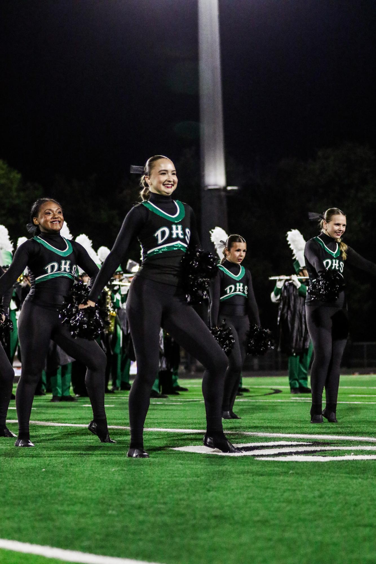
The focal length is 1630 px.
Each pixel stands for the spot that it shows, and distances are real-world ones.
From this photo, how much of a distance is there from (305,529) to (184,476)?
9.35 ft

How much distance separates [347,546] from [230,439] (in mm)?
7139

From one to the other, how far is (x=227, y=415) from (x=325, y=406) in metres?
2.64

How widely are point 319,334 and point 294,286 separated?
13641 millimetres

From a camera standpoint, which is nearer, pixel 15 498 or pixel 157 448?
pixel 15 498

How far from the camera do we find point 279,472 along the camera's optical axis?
31.6 ft

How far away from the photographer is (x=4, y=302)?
579 inches

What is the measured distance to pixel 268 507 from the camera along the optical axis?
7597 mm

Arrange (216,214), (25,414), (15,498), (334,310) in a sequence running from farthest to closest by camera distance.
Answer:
(216,214) > (334,310) > (25,414) > (15,498)

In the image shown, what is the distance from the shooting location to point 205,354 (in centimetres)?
1126

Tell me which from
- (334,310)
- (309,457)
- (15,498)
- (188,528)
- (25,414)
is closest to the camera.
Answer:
(188,528)

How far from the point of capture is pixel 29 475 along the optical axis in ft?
32.1

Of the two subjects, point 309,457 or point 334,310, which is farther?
point 334,310

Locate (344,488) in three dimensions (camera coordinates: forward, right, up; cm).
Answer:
(848, 82, -108)

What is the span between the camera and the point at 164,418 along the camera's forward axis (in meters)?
18.0

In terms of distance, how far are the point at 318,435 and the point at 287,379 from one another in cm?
2792

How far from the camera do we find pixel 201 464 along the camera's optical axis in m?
10.4

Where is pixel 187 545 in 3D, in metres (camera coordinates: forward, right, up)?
(6.27, 0.00, -1.02)

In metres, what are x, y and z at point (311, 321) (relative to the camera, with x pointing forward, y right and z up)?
(15.89, 1.21, -0.38)

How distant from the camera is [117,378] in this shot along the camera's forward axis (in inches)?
1268

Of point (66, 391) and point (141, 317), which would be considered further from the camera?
point (66, 391)

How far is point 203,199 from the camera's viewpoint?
3107 cm

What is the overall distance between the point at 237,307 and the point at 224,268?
49 cm
